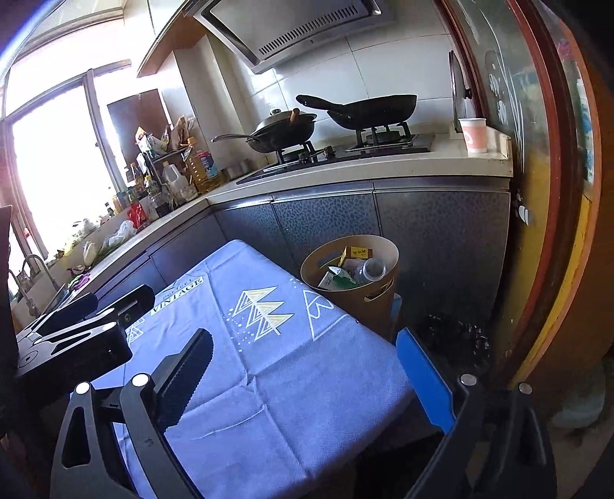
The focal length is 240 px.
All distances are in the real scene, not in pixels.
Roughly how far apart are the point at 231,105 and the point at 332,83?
0.609 meters

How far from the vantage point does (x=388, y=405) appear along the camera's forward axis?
20.6 cm

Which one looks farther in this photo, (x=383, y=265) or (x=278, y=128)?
(x=278, y=128)

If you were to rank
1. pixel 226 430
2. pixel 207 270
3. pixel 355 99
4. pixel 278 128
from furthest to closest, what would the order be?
1. pixel 355 99
2. pixel 278 128
3. pixel 207 270
4. pixel 226 430

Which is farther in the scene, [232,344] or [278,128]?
[278,128]

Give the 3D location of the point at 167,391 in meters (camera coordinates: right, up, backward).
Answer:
(-0.052, -0.049, -0.070)

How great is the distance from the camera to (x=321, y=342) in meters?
0.298

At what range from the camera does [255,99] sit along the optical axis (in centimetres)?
111.4

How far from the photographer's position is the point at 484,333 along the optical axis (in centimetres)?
56.3

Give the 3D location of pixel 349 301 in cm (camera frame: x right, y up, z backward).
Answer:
(8.5, -6.6, -41.9)

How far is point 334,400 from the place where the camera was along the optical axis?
22.9 cm

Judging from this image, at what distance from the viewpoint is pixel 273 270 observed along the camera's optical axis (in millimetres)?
471

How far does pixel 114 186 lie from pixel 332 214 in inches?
52.46

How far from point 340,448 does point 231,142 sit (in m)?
1.518

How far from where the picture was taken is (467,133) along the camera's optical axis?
379 mm

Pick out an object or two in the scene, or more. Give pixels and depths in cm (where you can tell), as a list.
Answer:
- clear plastic bottle (370, 269)
- pink-white paper cup (473, 134): 36.8 cm
- tan round trash bin (384, 245): 51.2 cm
- yellow box (358, 252): 48.6 cm
- green-white carton (337, 279): 47.6 cm
- sink tap (47, 271)

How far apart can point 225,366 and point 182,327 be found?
16.4cm

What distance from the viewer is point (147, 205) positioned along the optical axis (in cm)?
111.3
